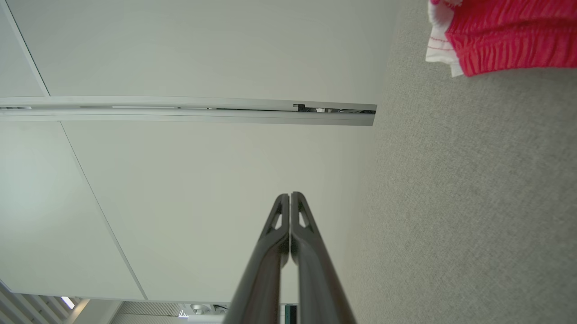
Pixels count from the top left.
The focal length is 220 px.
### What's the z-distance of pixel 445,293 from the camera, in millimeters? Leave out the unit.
182

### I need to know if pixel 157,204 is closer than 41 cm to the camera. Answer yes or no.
no

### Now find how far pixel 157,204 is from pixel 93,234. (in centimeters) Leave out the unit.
35

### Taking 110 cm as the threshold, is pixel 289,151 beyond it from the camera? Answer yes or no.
no

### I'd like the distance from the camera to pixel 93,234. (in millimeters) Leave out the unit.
864

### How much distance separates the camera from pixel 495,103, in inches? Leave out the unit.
6

